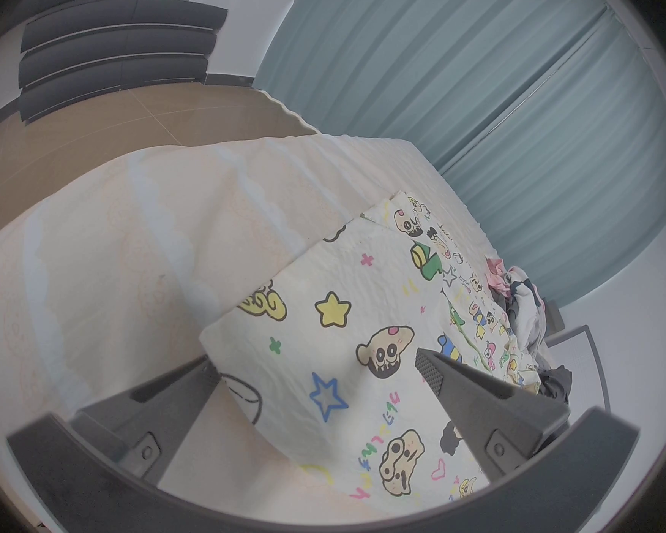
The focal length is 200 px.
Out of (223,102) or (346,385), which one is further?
(223,102)

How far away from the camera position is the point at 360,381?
0.353 ft

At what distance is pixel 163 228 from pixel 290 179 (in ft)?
0.41

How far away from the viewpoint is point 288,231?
0.14 m

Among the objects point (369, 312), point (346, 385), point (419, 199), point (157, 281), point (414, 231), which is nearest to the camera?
point (157, 281)

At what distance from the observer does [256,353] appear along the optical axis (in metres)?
0.09

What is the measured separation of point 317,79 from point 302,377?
172.9 centimetres

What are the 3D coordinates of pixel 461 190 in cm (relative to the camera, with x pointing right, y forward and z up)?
(87.1, 114.1, 50.2)

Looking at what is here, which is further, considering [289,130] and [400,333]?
[289,130]

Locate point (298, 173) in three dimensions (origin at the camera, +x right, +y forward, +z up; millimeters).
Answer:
(-36, 191, 97)

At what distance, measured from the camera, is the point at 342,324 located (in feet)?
0.38

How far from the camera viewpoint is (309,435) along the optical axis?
0.08 m

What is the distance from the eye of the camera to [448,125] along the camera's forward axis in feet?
3.12

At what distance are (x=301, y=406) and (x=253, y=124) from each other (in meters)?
1.37

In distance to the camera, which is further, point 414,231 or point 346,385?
point 414,231

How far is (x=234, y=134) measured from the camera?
835mm

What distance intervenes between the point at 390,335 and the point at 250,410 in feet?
0.32

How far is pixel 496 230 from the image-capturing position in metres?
1.16

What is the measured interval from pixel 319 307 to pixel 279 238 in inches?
2.22

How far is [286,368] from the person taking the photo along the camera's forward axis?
8.9 centimetres

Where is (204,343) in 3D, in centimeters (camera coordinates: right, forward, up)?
(-5.7, 7.5, -3.6)

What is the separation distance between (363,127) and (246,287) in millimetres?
1496

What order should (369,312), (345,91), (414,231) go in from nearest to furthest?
(369,312), (414,231), (345,91)
